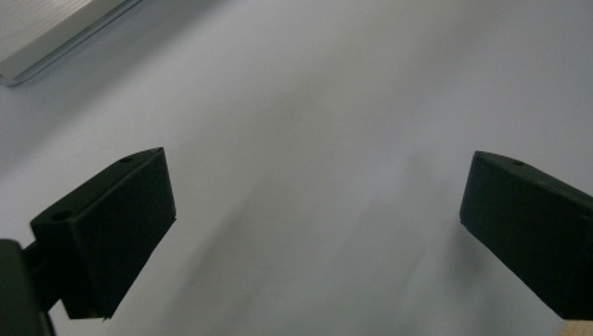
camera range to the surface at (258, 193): 12.9 centimetres.
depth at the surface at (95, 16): 16.8 centimetres.
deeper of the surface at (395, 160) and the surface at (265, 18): The surface at (265, 18).
